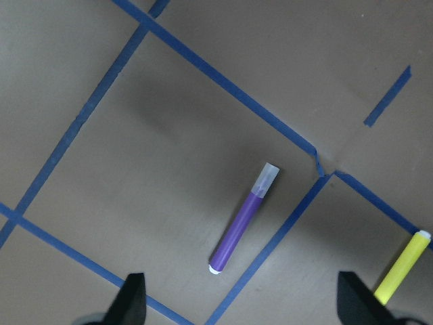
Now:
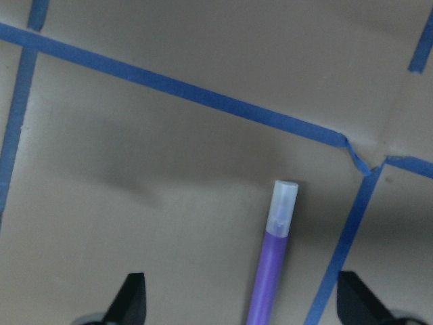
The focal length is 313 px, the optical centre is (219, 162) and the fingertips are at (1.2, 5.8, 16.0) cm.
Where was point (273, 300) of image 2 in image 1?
[241, 236]
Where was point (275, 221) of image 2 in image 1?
[258, 186]
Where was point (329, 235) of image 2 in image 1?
[286, 208]
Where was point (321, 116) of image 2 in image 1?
[306, 132]
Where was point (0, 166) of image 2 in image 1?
[93, 93]
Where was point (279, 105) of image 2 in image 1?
[283, 117]
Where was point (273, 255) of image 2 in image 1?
[251, 207]
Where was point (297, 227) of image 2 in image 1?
[269, 195]
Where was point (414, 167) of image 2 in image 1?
[350, 182]
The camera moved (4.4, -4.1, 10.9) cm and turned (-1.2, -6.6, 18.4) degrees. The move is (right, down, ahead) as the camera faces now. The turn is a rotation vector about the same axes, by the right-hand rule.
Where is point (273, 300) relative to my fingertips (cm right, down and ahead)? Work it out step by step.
Match in image 1: (241, 236)
Lens distortion: small
With the camera's turn undone = (241, 236) rotated by (1.2, 6.6, -18.4) degrees = (299, 214)
Disparity in y = 214 − 300 = -86 px
Pixels from centre = 214 − 162 = 52 px
Depth = (focal length × move down − pixels from centre × move ahead) / disparity = (313 × (-4.1) − 52 × 10.9) / (-86) = (-1283.3 − 566.8) / (-86) = -1850.1 / (-86) = 21.5 cm
Right of the camera = (x − centre x) × depth / focal length = (273 − 219) × 21.5 / 313 = 3.7 cm
Down from the camera = (y − centre y) × depth / focal length = (300 − 162) × 21.5 / 313 = 9.5 cm
From the fingertips = (right, down, depth) − fingertips = (3.7, 9.5, 21.5) − (1.2, 5.8, 16.0) = (2.5, 3.7, 5.5) cm
Would the fingertips close on that exact spot? no
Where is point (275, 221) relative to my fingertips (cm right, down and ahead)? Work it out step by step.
Match in image 1: (258, 186)
Lens distortion: small
With the camera's turn undone = (258, 186) rotated by (1.2, 6.6, -18.4) degrees = (299, 160)
Disparity in y = 160 − 221 = -61 px
Pixels from centre = 160 − 162 = -2 px
Depth = (focal length × move down − pixels from centre × move ahead) / disparity = (313 × (-4.1) − (-2) × 10.9) / (-61) = (-1283.3 − (-21.8)) / (-61) = -1261.5 / (-61) = 20.7 cm
Right of the camera = (x − centre x) × depth / focal length = (275 − 219) × 20.7 / 313 = 3.7 cm
Down from the camera = (y − centre y) × depth / focal length = (221 − 162) × 20.7 / 313 = 3.9 cm
From the fingertips = (right, down, depth) − fingertips = (3.7, 3.9, 20.7) − (1.2, 5.8, 16.0) = (2.5, -1.9, 4.7) cm
Would the fingertips close on that exact spot? no
